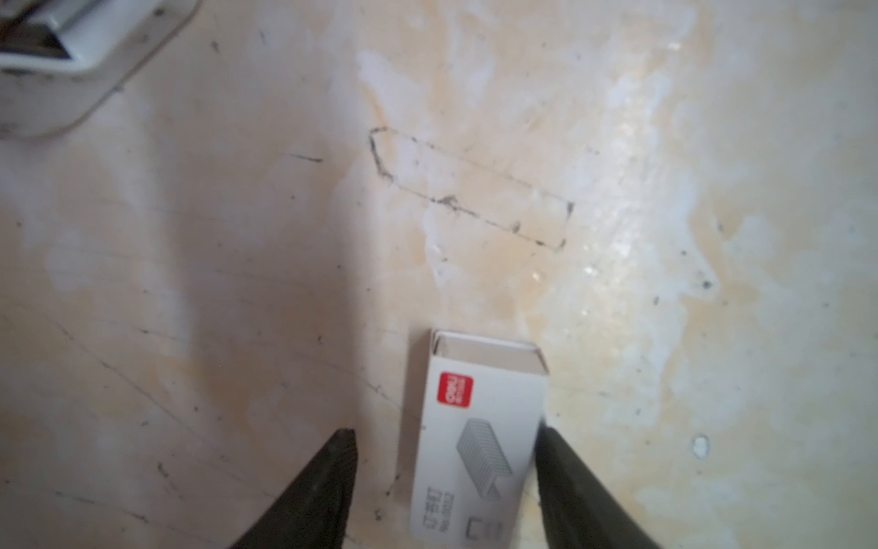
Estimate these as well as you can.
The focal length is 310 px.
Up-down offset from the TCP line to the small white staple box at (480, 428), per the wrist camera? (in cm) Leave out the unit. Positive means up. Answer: +1.6
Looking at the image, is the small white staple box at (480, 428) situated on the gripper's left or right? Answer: right
